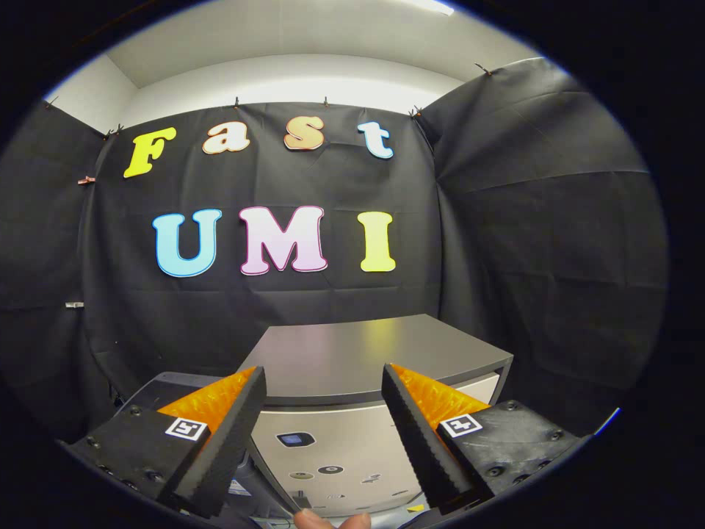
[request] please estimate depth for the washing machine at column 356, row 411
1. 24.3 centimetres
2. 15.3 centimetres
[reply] 1.
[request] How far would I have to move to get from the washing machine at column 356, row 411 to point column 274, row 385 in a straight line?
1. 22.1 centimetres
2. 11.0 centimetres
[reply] 2.
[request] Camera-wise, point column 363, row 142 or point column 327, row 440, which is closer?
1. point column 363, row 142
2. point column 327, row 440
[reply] 2.
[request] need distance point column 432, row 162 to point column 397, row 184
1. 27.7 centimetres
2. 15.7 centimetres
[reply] 1.
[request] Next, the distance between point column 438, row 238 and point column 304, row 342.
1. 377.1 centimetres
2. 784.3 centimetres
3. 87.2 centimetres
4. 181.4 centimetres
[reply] 3.
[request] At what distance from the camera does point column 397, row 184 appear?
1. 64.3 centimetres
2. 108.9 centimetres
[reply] 2.
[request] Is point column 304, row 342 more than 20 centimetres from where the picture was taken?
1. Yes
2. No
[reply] 1.
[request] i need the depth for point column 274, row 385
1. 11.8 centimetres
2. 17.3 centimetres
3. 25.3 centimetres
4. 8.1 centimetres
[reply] 3.
